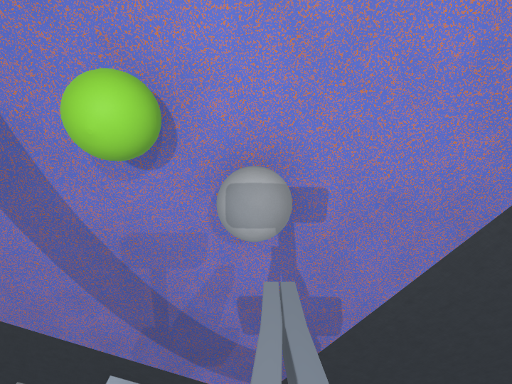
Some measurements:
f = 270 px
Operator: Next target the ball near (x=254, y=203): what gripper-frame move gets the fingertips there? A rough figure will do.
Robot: left: 0.01 metres; up: 0.03 metres; forward: 0.05 metres
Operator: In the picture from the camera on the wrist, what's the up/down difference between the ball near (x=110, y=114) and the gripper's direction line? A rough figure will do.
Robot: up: 0.08 metres
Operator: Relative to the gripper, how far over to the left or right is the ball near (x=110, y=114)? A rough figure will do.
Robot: left: 0.09 metres
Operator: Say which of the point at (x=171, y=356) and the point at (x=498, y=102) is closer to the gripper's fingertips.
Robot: the point at (x=498, y=102)
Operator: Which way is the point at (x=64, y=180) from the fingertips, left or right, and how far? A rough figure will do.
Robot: left: 0.18 metres
